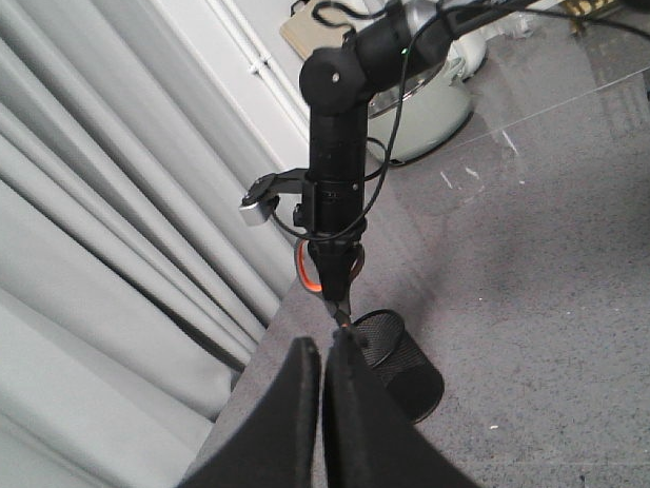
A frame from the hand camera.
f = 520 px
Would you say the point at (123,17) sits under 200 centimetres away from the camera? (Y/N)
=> Y
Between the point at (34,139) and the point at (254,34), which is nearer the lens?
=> the point at (34,139)
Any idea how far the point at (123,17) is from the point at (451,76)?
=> roughly 64.9 centimetres
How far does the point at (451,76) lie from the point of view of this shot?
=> roughly 109.8 centimetres
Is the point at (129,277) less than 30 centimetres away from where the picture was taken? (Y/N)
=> N
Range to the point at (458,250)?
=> roughly 76.6 centimetres
